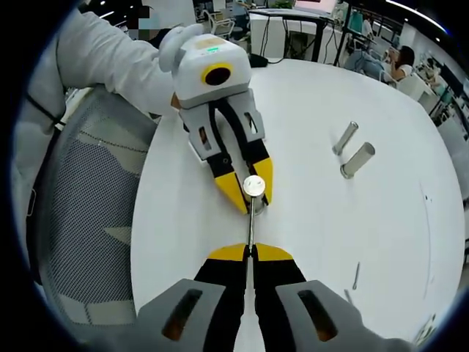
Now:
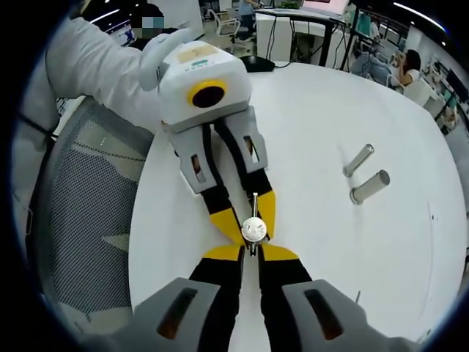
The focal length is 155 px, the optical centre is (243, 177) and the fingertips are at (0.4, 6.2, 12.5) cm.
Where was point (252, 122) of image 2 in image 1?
[251, 101]
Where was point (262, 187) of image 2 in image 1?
[260, 154]
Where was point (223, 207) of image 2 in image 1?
[227, 171]
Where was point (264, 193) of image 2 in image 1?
[262, 160]
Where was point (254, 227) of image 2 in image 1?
[254, 183]
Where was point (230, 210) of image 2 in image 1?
[233, 174]
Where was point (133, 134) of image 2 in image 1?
[137, 125]
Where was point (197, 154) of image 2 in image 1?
[204, 126]
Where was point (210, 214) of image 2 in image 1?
[215, 177]
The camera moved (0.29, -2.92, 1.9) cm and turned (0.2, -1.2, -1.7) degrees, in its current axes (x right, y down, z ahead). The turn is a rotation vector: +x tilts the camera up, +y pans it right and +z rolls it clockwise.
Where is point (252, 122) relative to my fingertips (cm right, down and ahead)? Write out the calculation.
In image 1: (251, 101)
Lens distortion: too large to triangulate
Estimated depth ≈ 13.8 cm
Right of the camera ≈ 0.8 cm
Down from the camera ≈ -5.1 cm
From the fingertips = (right, down, depth) − fingertips = (0.8, -5.1, 13.8) − (0.4, 6.2, 12.5) = (0.4, -11.3, 1.3) cm
Between the fingers? no
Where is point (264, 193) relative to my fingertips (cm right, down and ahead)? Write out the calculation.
In image 1: (262, 160)
Lens distortion: small
Without the rotation = (262, 160) rotated by (-0.2, 1.2, 1.7) degrees = (266, 161)
Shift in y = 161 − 193 = -32 px
Pixels from centre = 161 − 177 = -16 px
Depth = (focal length × move down − pixels from centre × move ahead) / shift = (155 × (-2.92) − (-16) × 1.9) / (-32) = (-452.6 − (-30.4)) / (-32) = -422.2 / (-32) = 13.2 cm
Right of the camera = (x − centre x) × depth / focal length = (264 − 243) × 13.2 / 155 = 1.8 cm
Down from the camera = (y − centre y) × depth / focal length = (193 − 177) × 13.2 / 155 = 1.4 cm
From the fingertips = (right, down, depth) − fingertips = (1.8, 1.4, 13.2) − (0.4, 6.2, 12.5) = (1.4, -4.8, 0.7) cm
Between the fingers? no
